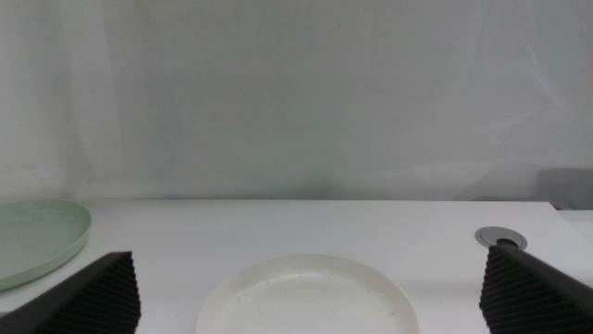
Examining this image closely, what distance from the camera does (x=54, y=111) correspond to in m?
0.580

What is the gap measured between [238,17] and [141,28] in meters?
0.124

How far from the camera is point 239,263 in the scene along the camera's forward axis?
463 millimetres

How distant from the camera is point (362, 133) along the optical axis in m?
0.595

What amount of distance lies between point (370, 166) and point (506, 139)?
0.200 m

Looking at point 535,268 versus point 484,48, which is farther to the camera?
point 484,48

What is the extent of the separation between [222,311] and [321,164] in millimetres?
291

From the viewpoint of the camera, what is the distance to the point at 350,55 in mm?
551

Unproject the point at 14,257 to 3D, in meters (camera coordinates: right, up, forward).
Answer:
(-0.319, -0.102, 0.486)

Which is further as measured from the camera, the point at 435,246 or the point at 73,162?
the point at 73,162

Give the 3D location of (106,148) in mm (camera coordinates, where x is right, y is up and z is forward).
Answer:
(-263, 29, 599)

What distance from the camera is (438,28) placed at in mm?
542

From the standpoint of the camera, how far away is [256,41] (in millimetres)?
542

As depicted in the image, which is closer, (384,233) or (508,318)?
(508,318)

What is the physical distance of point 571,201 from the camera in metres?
0.652

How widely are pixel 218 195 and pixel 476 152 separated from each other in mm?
387

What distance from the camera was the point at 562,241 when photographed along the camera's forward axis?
503mm
